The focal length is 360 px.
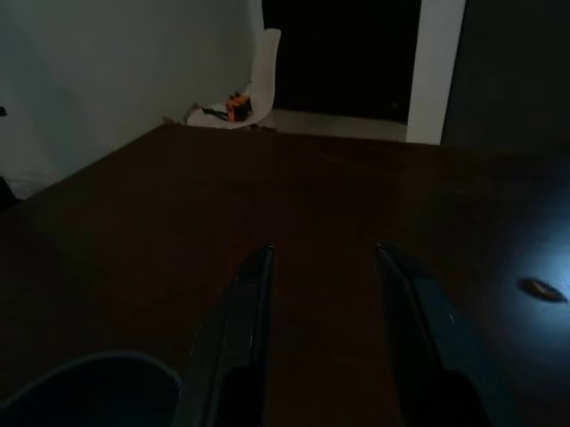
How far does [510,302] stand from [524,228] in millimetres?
101

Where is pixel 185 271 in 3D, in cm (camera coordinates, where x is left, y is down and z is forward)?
(8.7, 5.6, 31.1)

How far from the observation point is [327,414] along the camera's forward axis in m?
0.206

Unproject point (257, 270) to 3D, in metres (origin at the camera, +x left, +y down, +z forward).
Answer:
(0.007, 0.016, 0.090)

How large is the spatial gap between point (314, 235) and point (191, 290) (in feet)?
0.405

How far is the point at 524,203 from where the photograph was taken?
0.364 m

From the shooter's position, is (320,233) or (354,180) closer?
(320,233)

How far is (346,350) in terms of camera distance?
0.781ft

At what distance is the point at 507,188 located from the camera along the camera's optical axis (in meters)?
0.390

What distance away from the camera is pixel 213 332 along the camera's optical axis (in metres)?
0.073

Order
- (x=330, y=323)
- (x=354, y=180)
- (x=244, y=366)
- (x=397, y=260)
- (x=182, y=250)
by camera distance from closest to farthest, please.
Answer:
(x=244, y=366), (x=397, y=260), (x=330, y=323), (x=182, y=250), (x=354, y=180)

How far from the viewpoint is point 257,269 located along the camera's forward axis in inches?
3.60

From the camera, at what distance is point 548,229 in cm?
33.0

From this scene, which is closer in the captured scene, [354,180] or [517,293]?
[517,293]

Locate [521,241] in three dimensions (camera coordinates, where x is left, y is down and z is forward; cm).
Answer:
(-20.8, 3.0, 31.9)

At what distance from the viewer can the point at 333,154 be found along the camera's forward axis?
1.628 ft

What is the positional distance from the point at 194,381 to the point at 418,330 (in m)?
0.045

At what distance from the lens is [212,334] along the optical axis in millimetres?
73

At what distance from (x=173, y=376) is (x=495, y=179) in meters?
0.389

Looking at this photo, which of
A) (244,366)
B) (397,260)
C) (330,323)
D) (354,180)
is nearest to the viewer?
(244,366)

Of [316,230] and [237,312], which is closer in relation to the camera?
[237,312]

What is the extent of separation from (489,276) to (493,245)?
0.041m

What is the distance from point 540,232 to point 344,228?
17.5 centimetres
